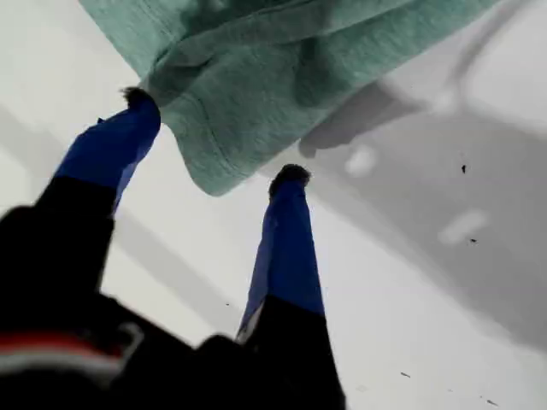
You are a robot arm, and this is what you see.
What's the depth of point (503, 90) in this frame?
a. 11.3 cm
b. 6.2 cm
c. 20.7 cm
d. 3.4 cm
a. 11.3 cm
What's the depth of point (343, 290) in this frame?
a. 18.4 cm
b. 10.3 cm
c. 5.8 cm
a. 18.4 cm
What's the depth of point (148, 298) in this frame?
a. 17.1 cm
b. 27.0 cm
b. 27.0 cm
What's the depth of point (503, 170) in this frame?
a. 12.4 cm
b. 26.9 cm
a. 12.4 cm
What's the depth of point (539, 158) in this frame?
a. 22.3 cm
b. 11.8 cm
b. 11.8 cm
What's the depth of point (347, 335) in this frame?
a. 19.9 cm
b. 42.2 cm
a. 19.9 cm
